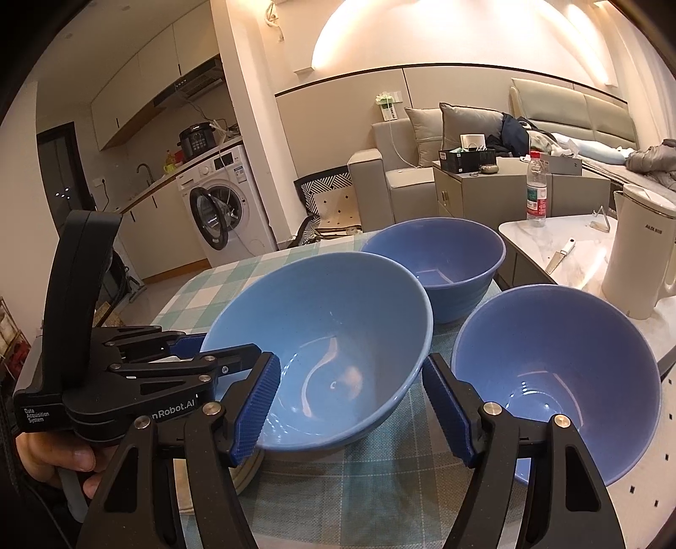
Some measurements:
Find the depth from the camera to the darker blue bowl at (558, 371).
0.5 feet

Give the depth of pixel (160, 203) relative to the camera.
5.5 feet

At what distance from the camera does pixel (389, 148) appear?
5.5 feet

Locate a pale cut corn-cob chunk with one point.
pale cut corn-cob chunk not visible

